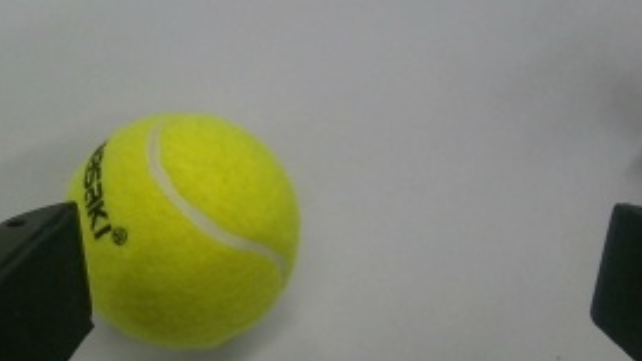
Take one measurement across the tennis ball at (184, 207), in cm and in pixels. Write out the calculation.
Real span ≈ 6.4 cm
Edge pixels: (163, 114), (217, 346)
Apparent span = √((217 − 163)² + (346 − 114)²) = 238 px
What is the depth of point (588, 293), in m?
0.232
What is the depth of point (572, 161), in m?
0.263
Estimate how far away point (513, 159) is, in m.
0.250
